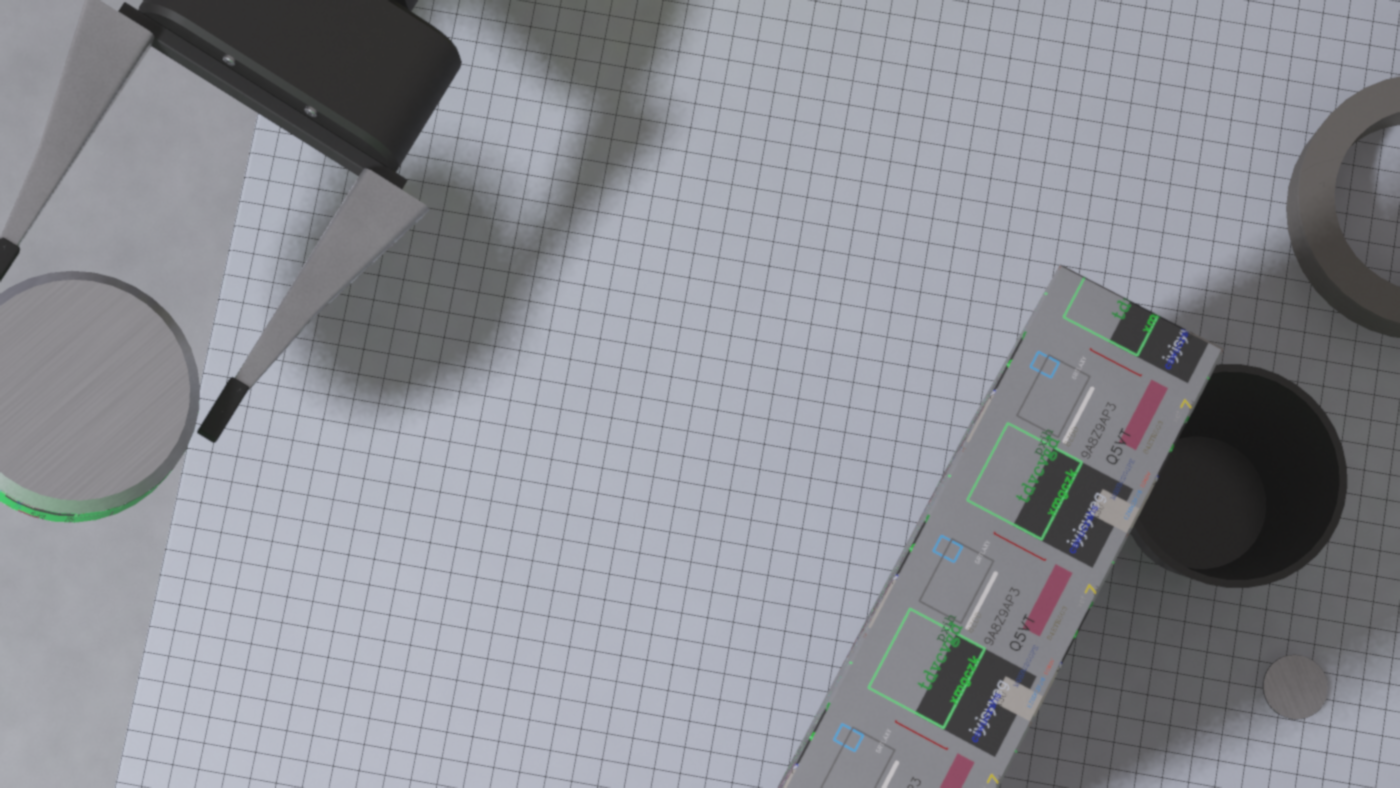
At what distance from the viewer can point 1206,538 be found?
1085 mm

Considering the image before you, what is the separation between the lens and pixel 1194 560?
1.083 metres

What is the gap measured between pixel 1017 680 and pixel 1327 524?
0.855 feet

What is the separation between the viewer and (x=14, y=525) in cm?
191.5

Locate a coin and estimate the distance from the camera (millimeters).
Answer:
(1295, 687), 1076 millimeters

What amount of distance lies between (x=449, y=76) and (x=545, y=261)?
0.417 feet

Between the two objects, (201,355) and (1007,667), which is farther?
(201,355)

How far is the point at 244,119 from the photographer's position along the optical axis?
196.8cm

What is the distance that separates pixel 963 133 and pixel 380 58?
26.1 centimetres

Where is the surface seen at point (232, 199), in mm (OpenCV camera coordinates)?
(-336, -140, 1957)

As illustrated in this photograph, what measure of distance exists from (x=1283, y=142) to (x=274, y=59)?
1.369ft

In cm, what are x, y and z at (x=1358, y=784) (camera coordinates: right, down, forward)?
(25.9, 15.3, 107.1)

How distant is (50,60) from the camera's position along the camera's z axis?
1.976m

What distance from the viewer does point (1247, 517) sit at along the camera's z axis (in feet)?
3.563

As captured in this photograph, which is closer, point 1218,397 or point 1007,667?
point 1007,667

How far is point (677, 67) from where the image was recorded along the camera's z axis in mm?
1124

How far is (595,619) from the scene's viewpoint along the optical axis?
108.3cm

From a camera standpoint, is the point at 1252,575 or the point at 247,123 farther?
the point at 247,123
